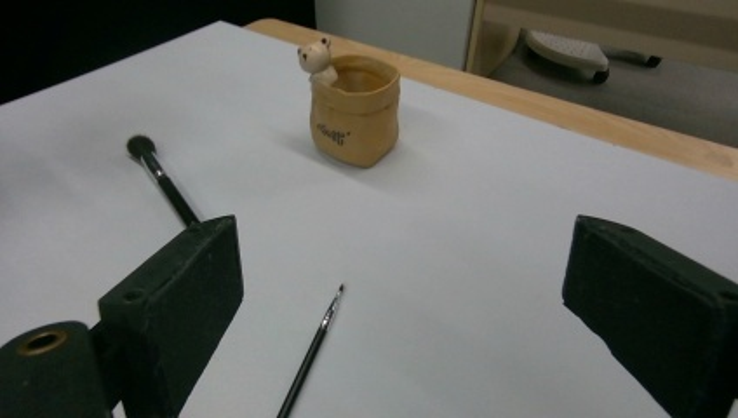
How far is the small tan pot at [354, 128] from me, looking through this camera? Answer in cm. From where the picture was taken, the small tan pot at [354, 128] is about 32 cm away.
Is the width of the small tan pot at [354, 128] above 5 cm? Yes
